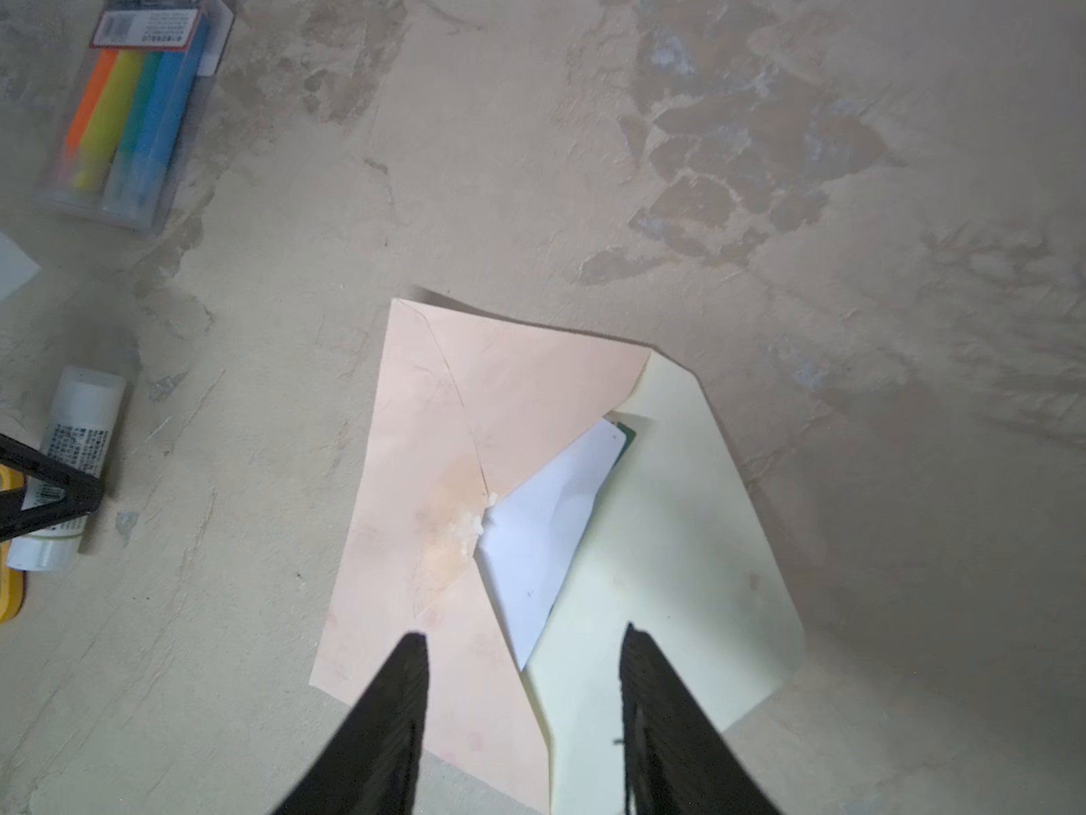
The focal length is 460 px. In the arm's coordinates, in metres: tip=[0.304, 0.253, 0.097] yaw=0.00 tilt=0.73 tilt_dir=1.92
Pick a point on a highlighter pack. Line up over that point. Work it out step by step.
Highlighter pack: pixel (126, 113)
Going straight down, the gripper lands at: (585, 594)
Offset right in the image: about -0.262 m
Offset up in the image: about 0.247 m
Image right, in the arm's axes = (cos(yaw), sin(yaw)) = (cos(0.00), sin(0.00)) = (1.000, 0.000)
Image up, in the arm's axes = (-sin(yaw), cos(yaw)) = (0.000, 1.000)
Move = offset right * image right + offset up * image up = -0.262 * (1.000, 0.000) + 0.247 * (0.000, 1.000) = (-0.262, 0.247) m
New position = tip + move = (0.304, 0.253) + (-0.262, 0.247) = (0.042, 0.500) m
Distance to move = sqrt((-0.262)^2 + 0.247^2) = 0.360 m
Lined up already (within 0.02 m)? 0.360 >= 0.02, so no
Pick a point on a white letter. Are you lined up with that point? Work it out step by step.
White letter: pixel (544, 523)
Going straight down, the gripper lands at: (585, 594)
Offset right in the image: about -0.014 m
Offset up in the image: about 0.025 m
Image right, in the arm's axes = (cos(yaw), sin(yaw)) = (cos(0.00), sin(0.00)) = (1.000, 0.000)
Image up, in the arm's axes = (-sin(yaw), cos(yaw)) = (0.000, 1.000)
Move = offset right * image right + offset up * image up = -0.014 * (1.000, 0.000) + 0.025 * (0.000, 1.000) = (-0.014, 0.025) m
New position = tip + move = (0.304, 0.253) + (-0.014, 0.025) = (0.290, 0.278) m
Distance to move = sqrt((-0.014)^2 + 0.025^2) = 0.029 m
Lined up (within 0.02 m)? 0.029 >= 0.02, so no
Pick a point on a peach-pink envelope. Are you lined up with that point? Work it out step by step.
Peach-pink envelope: pixel (445, 424)
Going straight down, the gripper lands at: (585, 594)
Offset right in the image: about -0.057 m
Offset up in the image: about 0.063 m
Image right, in the arm's axes = (cos(yaw), sin(yaw)) = (cos(0.00), sin(0.00)) = (1.000, 0.000)
Image up, in the arm's axes = (-sin(yaw), cos(yaw)) = (0.000, 1.000)
Move = offset right * image right + offset up * image up = -0.057 * (1.000, 0.000) + 0.063 * (0.000, 1.000) = (-0.057, 0.063) m
New position = tip + move = (0.304, 0.253) + (-0.057, 0.063) = (0.247, 0.316) m
Distance to move = sqrt((-0.057)^2 + 0.063^2) = 0.085 m
Lined up (within 0.02 m)? 0.085 >= 0.02, so no
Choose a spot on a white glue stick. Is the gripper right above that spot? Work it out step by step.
White glue stick: pixel (71, 453)
Going straight down, the gripper lands at: (585, 594)
Offset right in the image: about -0.268 m
Offset up in the image: about 0.057 m
Image right, in the arm's axes = (cos(yaw), sin(yaw)) = (cos(0.00), sin(0.00)) = (1.000, 0.000)
Image up, in the arm's axes = (-sin(yaw), cos(yaw)) = (0.000, 1.000)
Move = offset right * image right + offset up * image up = -0.268 * (1.000, 0.000) + 0.057 * (0.000, 1.000) = (-0.268, 0.057) m
New position = tip + move = (0.304, 0.253) + (-0.268, 0.057) = (0.036, 0.310) m
Distance to move = sqrt((-0.268)^2 + 0.057^2) = 0.274 m
Lined up (within 0.02 m)? 0.274 >= 0.02, so no
